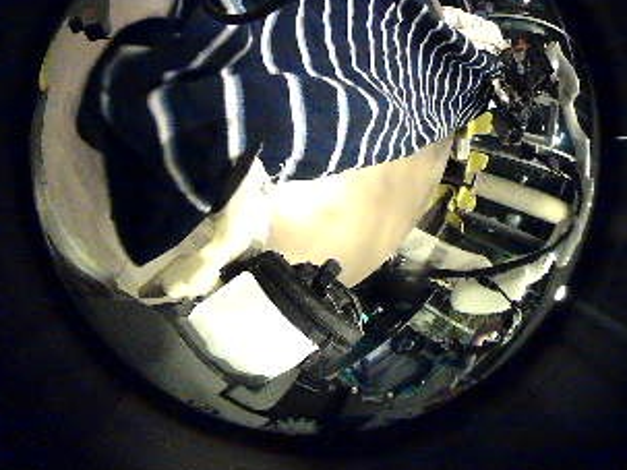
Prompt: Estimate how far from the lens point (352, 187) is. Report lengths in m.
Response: 0.171

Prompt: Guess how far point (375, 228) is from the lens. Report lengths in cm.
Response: 25.3

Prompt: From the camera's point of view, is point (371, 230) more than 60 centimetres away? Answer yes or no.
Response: no

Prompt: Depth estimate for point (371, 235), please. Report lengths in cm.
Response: 25.7

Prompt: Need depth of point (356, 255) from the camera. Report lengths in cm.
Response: 26.9

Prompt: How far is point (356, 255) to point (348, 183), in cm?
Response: 14.2

